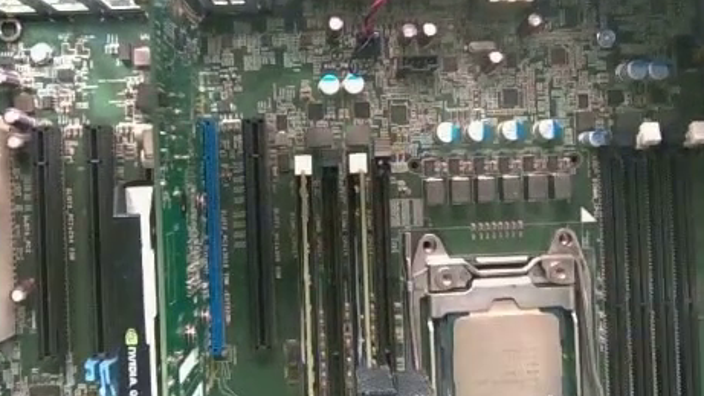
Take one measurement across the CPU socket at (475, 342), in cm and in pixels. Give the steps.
Physical size ≈ 7.5 cm
Opposite edges: (410, 347), (596, 333)
Apparent size = √((596 − 410)² + (347 − 333)²) = 187 px
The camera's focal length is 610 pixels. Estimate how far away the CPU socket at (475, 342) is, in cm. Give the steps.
Distance from the camera = focal length × physical size ÷ apparent size = 610 × 7.5 ÷ 187 = 24.5 cm
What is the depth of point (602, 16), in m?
0.251
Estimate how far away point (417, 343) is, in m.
0.242
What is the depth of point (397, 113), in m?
0.245
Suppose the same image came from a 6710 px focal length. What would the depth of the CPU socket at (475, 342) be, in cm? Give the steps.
Distance from the camera = focal length × physical size ÷ apparent size = 6710 × 7.5 ÷ 187 = 269.1 cm
